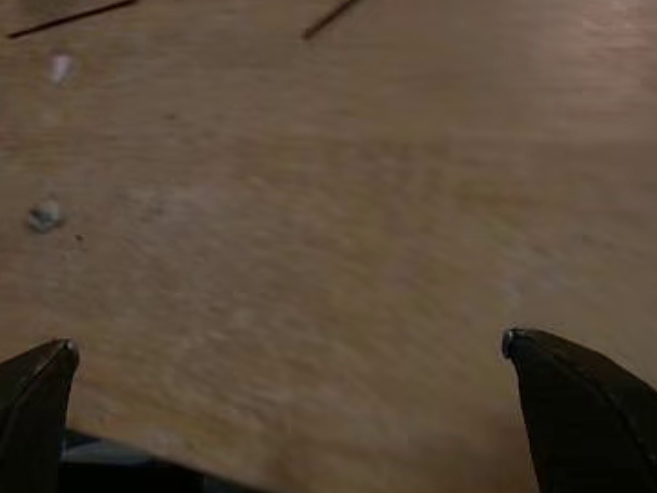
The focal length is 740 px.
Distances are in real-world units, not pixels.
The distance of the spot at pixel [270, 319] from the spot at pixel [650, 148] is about 138 mm.
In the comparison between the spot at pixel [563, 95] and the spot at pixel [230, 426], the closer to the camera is the spot at pixel [230, 426].
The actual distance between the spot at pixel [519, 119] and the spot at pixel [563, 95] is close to 18 mm.
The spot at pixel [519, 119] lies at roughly 280 mm from the camera.
